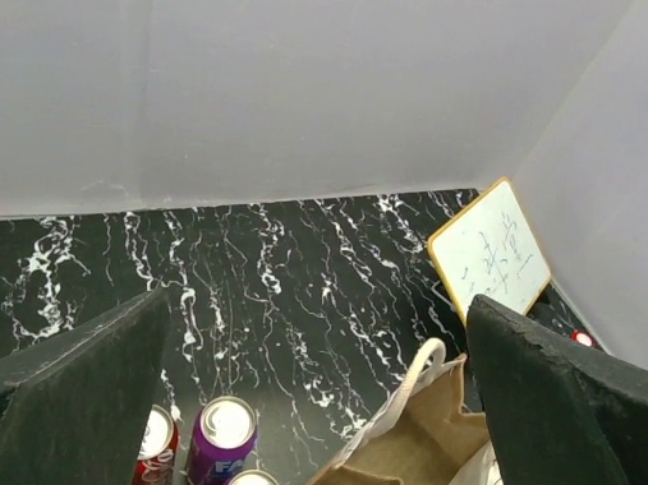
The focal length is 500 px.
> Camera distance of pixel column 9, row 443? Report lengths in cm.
Estimated at 7.4cm.
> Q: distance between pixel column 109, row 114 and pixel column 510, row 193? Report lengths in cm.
roughly 67.5cm
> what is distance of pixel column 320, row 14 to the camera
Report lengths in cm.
Close to 69.8cm.
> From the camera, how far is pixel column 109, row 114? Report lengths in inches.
Its depth is about 27.5in.
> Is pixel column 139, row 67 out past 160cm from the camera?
no
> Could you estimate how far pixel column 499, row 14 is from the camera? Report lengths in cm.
Pixel column 499, row 14 sits about 79.4cm away.
